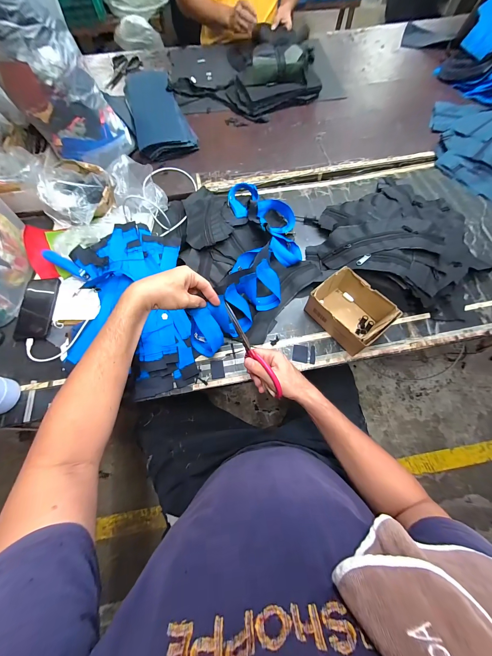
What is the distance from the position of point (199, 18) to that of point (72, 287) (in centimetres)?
128.1

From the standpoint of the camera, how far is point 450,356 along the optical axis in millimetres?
1218

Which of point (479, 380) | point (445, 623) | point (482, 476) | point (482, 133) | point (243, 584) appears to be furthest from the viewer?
point (479, 380)

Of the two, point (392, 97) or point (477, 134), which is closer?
point (477, 134)

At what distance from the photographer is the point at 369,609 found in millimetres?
170

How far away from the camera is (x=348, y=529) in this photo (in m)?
0.259

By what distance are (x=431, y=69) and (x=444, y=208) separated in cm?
70.3

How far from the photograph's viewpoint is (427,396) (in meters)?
1.207

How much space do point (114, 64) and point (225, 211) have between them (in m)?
0.974

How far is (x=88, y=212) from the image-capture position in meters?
0.662

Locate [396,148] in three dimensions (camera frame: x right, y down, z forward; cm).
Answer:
(54.4, -64.5, 87.0)

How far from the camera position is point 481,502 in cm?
103.0

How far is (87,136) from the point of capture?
2.181 feet

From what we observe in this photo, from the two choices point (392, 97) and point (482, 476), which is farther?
point (482, 476)

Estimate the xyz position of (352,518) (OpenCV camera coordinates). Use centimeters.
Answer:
(12.1, 21.8, 27.6)

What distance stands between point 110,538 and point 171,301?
121.6cm

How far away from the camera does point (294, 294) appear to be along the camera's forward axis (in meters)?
0.615

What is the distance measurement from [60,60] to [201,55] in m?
0.758

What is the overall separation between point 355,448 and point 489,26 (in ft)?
4.897

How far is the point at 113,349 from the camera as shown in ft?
1.132

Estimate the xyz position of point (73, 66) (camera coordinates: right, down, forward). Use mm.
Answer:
(-415, -629, 581)

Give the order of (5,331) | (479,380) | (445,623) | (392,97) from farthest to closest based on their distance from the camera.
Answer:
(479,380), (392,97), (5,331), (445,623)
